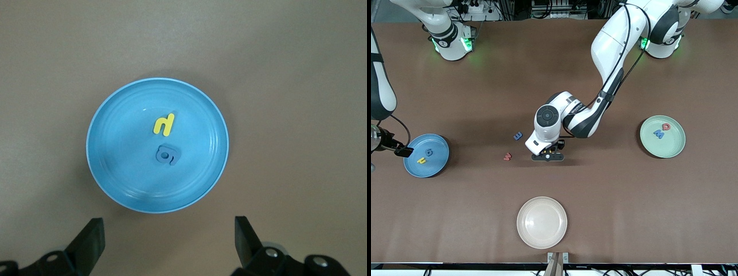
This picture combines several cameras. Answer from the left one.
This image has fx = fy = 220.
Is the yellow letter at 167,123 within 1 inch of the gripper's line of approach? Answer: no
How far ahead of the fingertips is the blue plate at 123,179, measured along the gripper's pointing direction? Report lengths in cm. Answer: 16.6 centimeters
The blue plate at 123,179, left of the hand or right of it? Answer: left
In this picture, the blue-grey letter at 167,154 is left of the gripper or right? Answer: left
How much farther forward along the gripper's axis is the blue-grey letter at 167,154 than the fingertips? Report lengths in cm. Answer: 17.1 centimeters
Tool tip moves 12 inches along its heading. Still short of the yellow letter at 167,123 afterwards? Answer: no
